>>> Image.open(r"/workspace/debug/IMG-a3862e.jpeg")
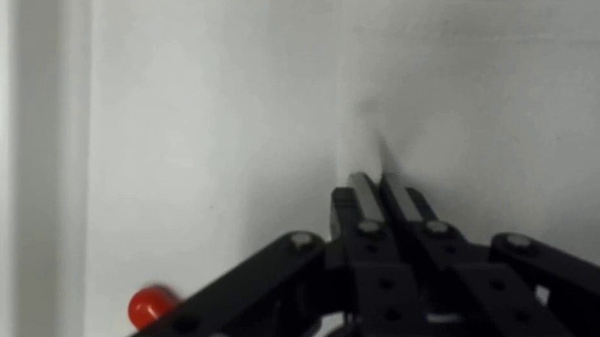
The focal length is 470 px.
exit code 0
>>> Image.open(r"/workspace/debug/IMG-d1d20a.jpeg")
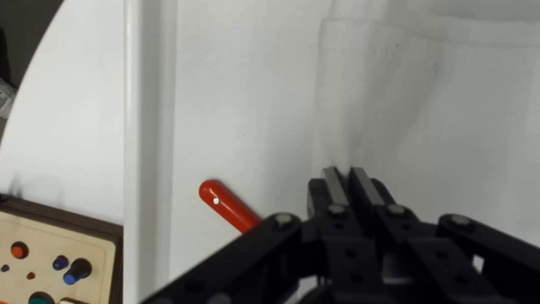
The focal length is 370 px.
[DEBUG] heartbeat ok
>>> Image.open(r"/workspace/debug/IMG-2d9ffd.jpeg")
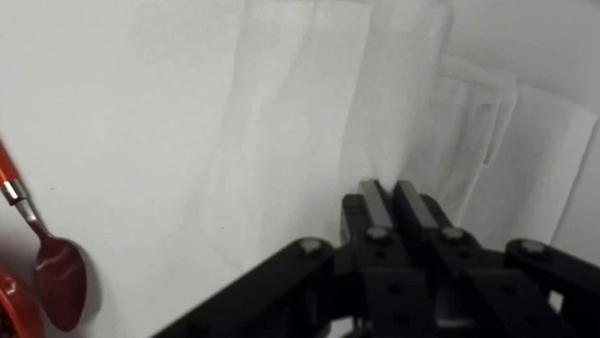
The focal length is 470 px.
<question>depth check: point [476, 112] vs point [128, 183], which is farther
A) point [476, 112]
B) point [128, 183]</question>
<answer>B)</answer>
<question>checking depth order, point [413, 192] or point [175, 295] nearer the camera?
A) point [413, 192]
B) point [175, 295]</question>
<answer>A)</answer>
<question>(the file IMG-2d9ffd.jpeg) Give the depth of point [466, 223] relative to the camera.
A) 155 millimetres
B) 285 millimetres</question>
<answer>B)</answer>
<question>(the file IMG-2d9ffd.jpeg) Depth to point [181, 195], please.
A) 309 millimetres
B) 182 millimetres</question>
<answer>A)</answer>
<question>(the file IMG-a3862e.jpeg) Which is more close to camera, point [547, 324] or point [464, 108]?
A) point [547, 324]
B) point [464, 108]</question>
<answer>A)</answer>
